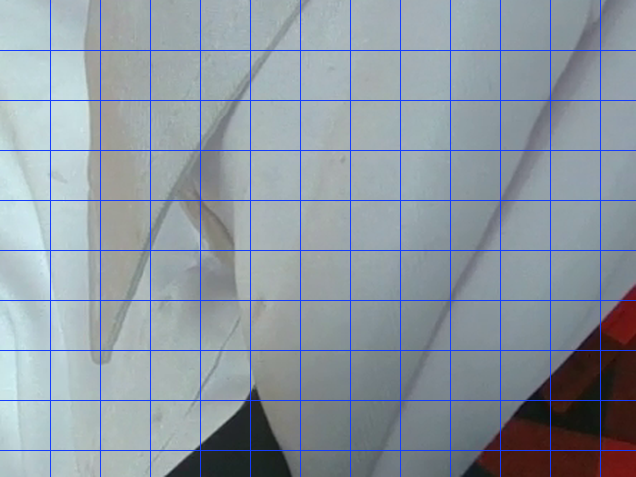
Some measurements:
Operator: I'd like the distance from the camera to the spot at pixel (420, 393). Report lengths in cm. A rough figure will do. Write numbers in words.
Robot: Nine centimetres
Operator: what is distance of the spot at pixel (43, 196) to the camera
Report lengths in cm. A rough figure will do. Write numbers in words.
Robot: Twenty-nine centimetres
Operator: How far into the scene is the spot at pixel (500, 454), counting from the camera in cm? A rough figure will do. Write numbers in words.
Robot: Twenty-eight centimetres
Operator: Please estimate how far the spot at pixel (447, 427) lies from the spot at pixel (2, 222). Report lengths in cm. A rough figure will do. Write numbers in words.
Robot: Twenty-three centimetres
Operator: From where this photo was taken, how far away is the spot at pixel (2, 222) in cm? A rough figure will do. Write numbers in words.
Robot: Twenty-nine centimetres
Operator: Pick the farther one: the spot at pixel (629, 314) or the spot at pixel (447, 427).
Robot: The spot at pixel (629, 314)
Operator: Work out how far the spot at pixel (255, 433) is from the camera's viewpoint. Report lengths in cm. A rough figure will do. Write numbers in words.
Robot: Ten centimetres
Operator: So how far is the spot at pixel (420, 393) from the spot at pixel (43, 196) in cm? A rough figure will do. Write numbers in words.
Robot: Twenty-two centimetres
